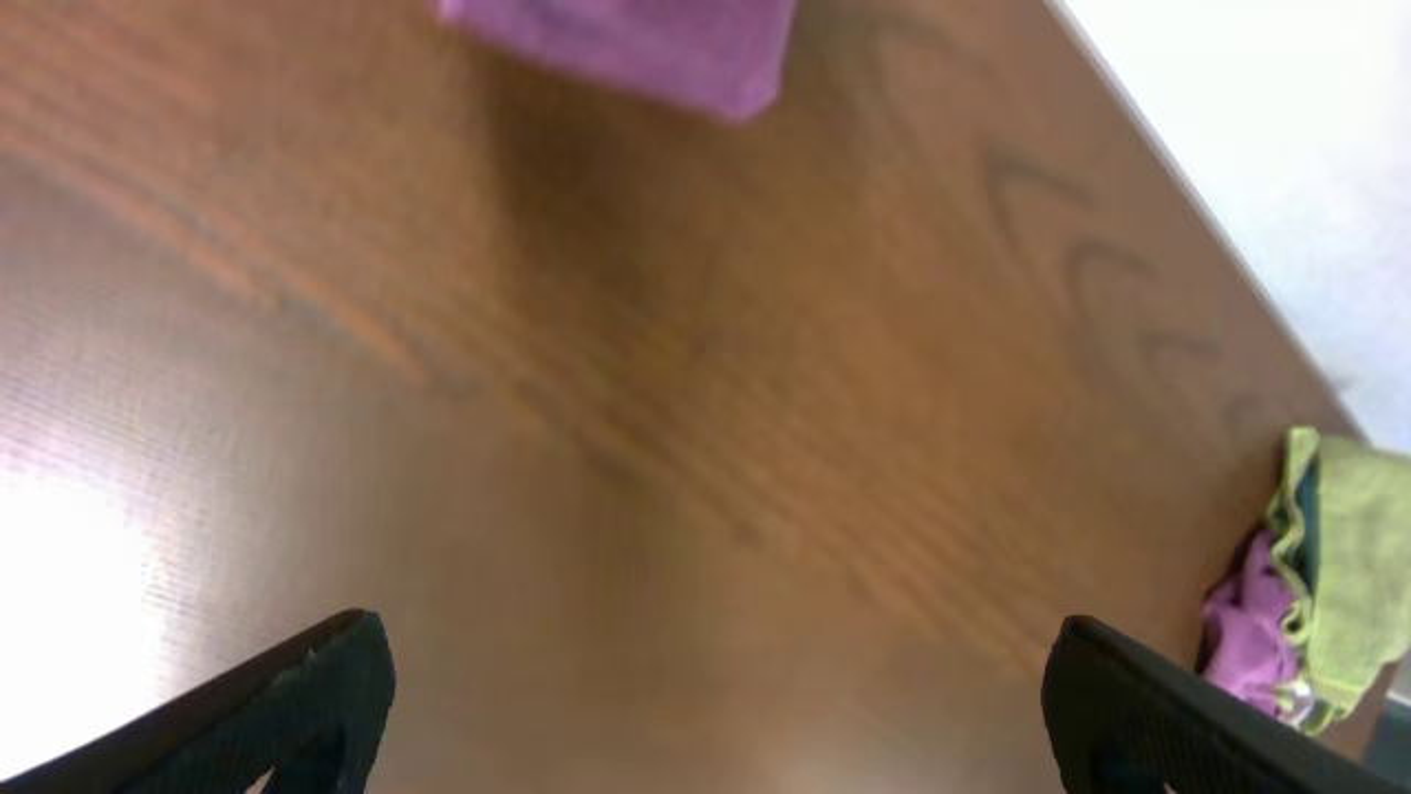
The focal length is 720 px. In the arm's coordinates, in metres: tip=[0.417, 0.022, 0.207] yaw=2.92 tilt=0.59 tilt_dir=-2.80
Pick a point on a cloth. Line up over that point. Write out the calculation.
Cloth: at (629, 40)
Spot straight below the gripper: (439, 406)
Gap right in the picture ≈ 0.072 m
Gap up in the picture ≈ 0.142 m
Picture right, in the arm's axes = (cos(yaw), sin(yaw)) = (cos(2.92), sin(2.92)) = (-0.976, 0.220)
Picture up, in the arm's axes = (-sin(yaw), cos(yaw)) = (-0.220, -0.976)
Move = gap right × picture right + gap up × picture up = 0.072 × (-0.976, 0.220) + 0.142 × (-0.220, -0.976) = (-0.102, -0.123) m
Goal = tip + move = (0.417, 0.022) + (-0.102, -0.123) = (0.315, -0.101) m
Length of the move = √((-0.102)² + (-0.123)²) = 0.160 m
Lined up already (within 0.02 m)? 0.160 ≥ 0.02, so no
